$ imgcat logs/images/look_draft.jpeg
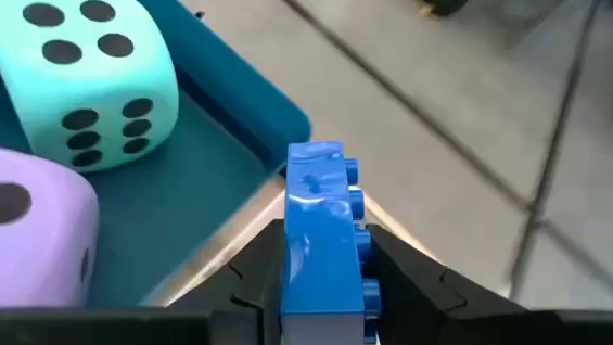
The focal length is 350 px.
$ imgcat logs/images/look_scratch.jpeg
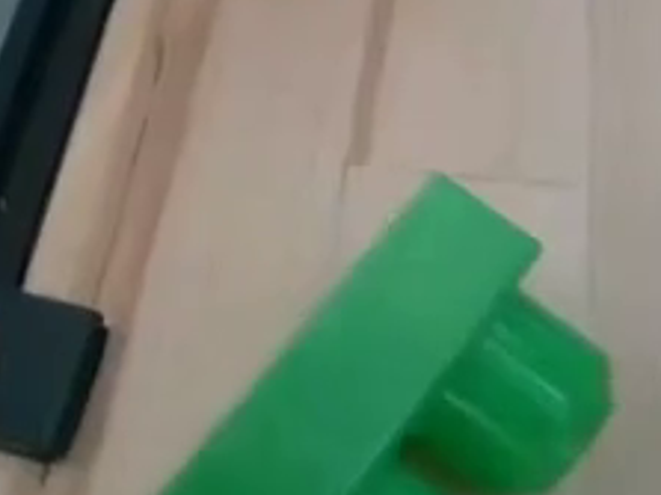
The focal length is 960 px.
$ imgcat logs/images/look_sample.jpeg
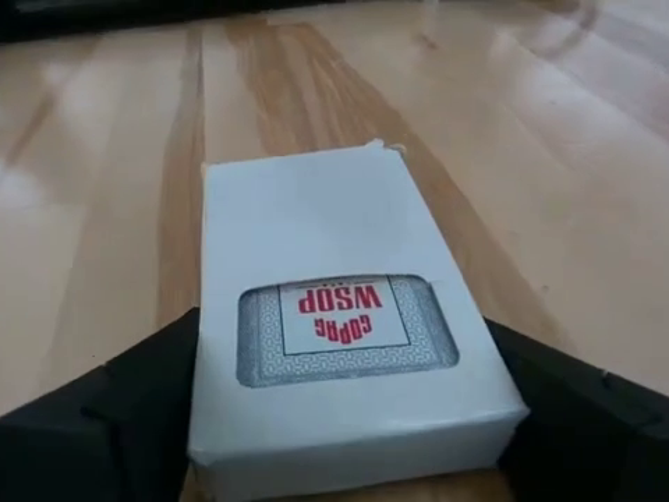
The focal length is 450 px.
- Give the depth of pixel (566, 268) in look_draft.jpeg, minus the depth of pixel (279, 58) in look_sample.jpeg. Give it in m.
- 1.44 m.
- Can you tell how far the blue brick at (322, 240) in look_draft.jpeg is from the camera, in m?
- 0.09 m.
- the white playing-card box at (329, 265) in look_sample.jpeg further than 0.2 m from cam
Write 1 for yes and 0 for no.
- 0
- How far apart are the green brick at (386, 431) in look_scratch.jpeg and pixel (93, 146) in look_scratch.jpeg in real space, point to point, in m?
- 0.09 m.
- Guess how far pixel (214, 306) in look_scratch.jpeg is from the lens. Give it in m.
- 0.17 m.
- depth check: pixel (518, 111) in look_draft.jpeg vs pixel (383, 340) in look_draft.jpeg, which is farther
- Pixel (518, 111) in look_draft.jpeg.
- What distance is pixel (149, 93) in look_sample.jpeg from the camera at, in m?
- 0.23 m.
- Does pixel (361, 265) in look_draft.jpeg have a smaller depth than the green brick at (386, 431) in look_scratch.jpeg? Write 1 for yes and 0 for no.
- 1
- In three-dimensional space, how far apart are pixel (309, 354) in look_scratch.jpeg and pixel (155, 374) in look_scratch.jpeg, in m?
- 0.04 m.
